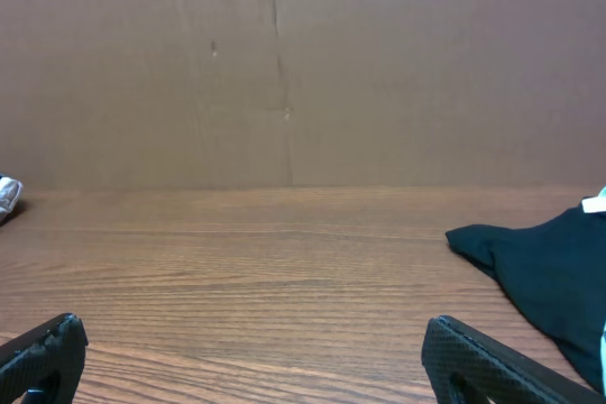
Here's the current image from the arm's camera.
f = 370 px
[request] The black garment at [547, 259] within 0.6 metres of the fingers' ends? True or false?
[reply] true
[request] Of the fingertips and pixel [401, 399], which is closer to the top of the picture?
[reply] the fingertips
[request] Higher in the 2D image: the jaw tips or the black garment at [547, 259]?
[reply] the black garment at [547, 259]
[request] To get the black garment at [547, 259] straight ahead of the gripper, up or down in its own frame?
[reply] down
